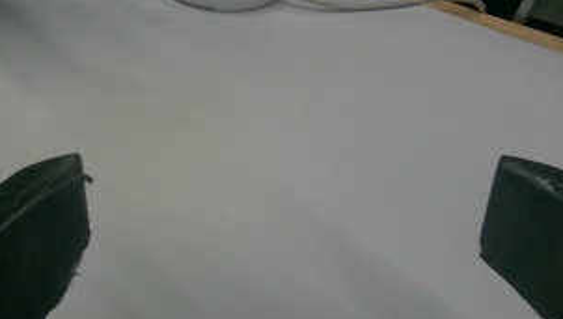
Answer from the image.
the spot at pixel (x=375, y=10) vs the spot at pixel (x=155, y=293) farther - The spot at pixel (x=375, y=10).
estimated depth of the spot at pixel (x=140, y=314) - 15 centimetres.
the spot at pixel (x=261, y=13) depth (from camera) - 36 centimetres.
